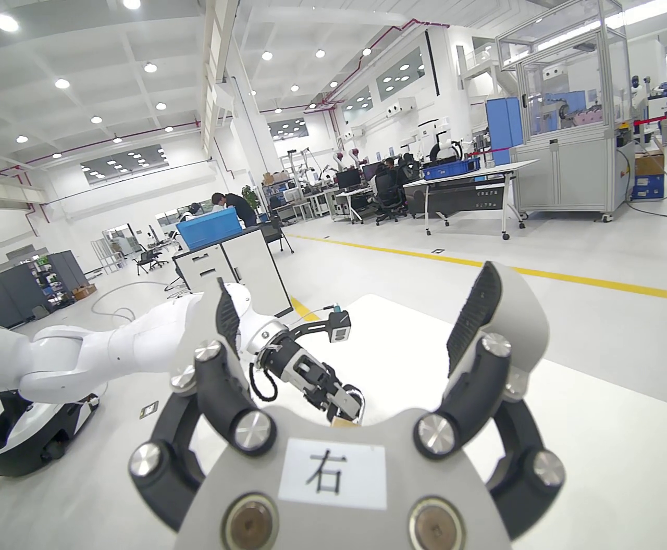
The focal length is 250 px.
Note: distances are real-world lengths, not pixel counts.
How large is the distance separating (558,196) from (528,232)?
0.439 meters

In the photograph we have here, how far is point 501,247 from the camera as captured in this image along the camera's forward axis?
2.347 meters

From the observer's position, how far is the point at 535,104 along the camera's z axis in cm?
234.3

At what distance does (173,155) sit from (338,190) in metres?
4.190

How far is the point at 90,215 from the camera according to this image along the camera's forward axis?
5148mm

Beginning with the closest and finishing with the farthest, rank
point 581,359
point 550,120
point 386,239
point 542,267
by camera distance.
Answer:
point 581,359 < point 542,267 < point 550,120 < point 386,239

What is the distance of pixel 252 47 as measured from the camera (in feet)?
13.030

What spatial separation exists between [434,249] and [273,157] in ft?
12.393

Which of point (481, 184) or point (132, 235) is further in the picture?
point (132, 235)

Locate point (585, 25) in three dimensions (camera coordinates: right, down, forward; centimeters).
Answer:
(209.6, -203.7, 177.4)

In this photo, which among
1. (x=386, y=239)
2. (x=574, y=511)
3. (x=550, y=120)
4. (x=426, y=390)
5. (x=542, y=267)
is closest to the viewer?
(x=574, y=511)

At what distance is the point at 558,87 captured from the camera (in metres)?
2.273

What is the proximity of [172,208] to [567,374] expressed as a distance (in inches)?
287.69

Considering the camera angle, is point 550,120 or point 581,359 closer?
point 581,359

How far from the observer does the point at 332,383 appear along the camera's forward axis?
343mm

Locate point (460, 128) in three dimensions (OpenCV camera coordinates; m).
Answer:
(2.742, -3.048, 5.435)

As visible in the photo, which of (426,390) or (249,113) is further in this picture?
(249,113)

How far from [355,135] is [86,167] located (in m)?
6.506

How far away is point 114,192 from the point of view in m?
5.293

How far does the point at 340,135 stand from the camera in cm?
670.2

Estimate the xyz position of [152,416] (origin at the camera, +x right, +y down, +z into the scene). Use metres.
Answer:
(-1.331, 1.090, 1.626)

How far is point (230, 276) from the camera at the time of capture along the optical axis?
2195 millimetres

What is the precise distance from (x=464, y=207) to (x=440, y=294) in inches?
55.63
